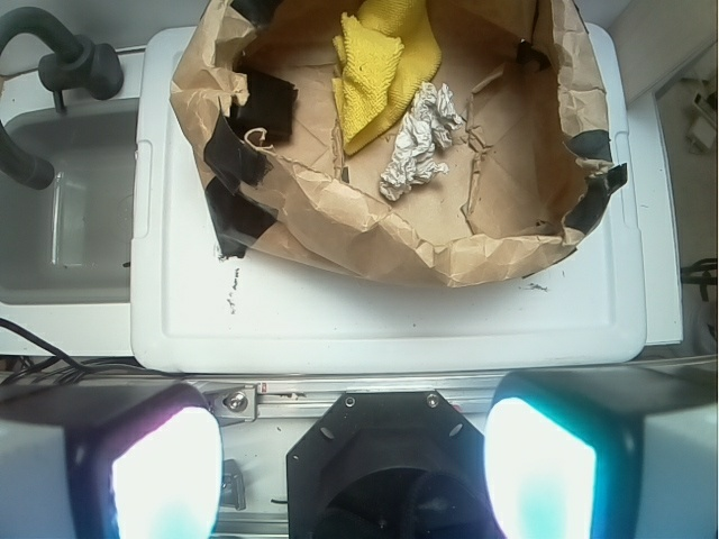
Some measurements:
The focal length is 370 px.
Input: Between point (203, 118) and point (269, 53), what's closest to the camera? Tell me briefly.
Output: The closer one is point (203, 118).
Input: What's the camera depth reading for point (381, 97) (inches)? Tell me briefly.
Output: Point (381, 97) sits about 10.4 inches away.
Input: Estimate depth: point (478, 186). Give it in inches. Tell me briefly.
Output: Roughly 11.3 inches.
